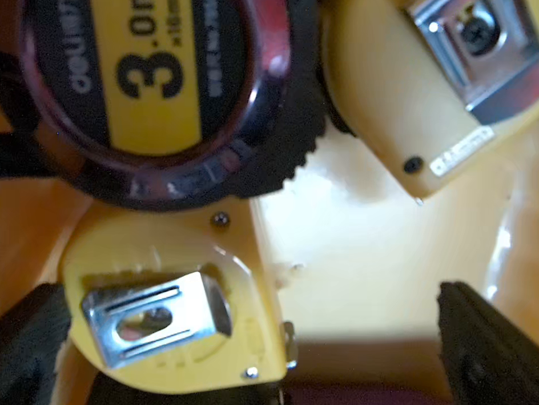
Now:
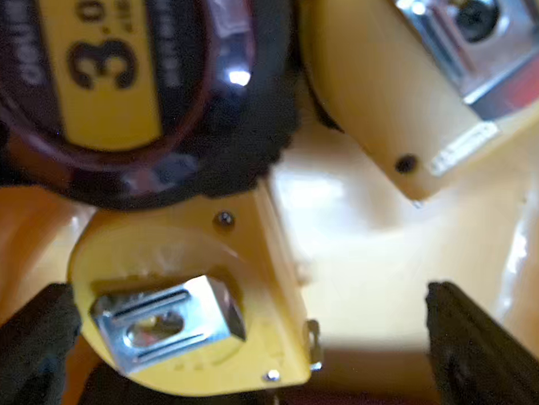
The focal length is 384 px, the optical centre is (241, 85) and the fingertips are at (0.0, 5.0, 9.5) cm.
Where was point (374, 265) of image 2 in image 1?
[367, 258]
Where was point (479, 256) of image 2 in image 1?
[467, 248]
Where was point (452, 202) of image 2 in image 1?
[445, 199]
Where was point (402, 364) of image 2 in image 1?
[391, 353]
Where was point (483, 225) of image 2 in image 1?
[471, 219]
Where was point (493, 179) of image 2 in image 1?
[480, 177]
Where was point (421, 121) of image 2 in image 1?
[427, 126]
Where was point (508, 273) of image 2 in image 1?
[493, 263]
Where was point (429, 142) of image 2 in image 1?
[433, 145]
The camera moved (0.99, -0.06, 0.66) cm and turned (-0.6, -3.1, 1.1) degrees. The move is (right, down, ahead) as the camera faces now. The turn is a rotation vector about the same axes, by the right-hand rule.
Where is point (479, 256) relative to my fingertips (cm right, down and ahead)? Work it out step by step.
In image 1: (467, 248)
Lens distortion: small
Corrected for the turn = (467, 248) rotated by (0.6, 3.1, -1.1) degrees = (498, 244)
Parallax in x = 498 - 479 = 19 px
Pixels from centre = 498 - 241 = 257 px
Depth = (focal length · move right - pixels from centre · move ahead) / parallax = (384 · 0.99 - 257 · 0.66) / 19 = (380.16 - 169.62) / 19 = 210.54 / 19 = 11.1 cm
Right of the camera ≈ 6.9 cm
Down from the camera ≈ 4.6 cm
From the fingertips = (right, down, depth) - fingertips = (6.9, 4.6, 11.1) - (0.0, 5.0, 9.5) = (6.9, -0.4, 1.6) cm
Between the fingers? no
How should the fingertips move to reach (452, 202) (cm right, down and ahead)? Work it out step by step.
In image 1: (445, 199)
Lens distortion: small
Corrected for the turn = (445, 199) rotated by (0.6, 3.1, -1.1) degrees = (474, 194)
Parallax in x = 474 - 452 = 22 px
Pixels from centre = 474 - 241 = 233 px
Depth = (focal length · move right - pixels from centre · move ahead) / parallax = (384 · 0.99 - 233 · 0.66) / 22 = (380.16 - 153.78) / 22 = 226.38 / 22 = 10.3 cm
Right of the camera ≈ 5.7 cm
Down from the camera ≈ 2.9 cm
From the fingertips = (right, down, depth) - fingertips = (5.7, 2.9, 10.3) - (0.0, 5.0, 9.5) = (5.7, -2.1, 0.8) cm
Between the fingers? no
